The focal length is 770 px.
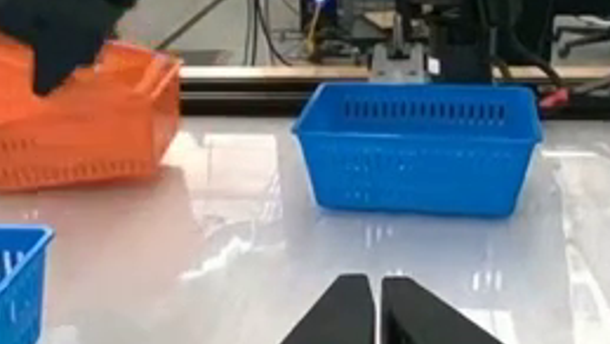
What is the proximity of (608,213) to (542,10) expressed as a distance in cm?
64.7

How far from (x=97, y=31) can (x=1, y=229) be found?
0.12 meters

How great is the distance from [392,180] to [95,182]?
26.5cm

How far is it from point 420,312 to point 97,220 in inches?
20.78

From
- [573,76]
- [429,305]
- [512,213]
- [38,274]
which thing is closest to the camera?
[429,305]

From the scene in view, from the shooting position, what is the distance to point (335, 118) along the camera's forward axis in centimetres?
65.4

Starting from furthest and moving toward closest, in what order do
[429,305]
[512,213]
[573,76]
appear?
[573,76]
[512,213]
[429,305]

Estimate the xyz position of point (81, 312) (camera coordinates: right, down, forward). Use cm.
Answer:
(-13.4, 8.4, 45.8)

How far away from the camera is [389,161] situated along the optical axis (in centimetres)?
54.9

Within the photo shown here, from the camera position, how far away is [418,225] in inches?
22.03

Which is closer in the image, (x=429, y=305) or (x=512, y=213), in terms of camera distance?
(x=429, y=305)

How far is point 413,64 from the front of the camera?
661 millimetres

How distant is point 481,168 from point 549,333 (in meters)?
0.15

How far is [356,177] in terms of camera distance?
0.56 meters

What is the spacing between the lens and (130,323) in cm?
44.4

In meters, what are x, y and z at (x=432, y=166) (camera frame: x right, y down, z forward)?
(0.090, -0.004, 0.543)

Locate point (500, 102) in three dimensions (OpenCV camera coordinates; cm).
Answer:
(16.0, -5.7, 62.6)

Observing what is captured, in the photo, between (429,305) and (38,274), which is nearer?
(429,305)

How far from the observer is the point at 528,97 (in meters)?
0.61

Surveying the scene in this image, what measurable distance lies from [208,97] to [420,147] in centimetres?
35.2

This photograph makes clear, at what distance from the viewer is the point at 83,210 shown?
604mm

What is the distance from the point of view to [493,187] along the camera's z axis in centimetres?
54.1
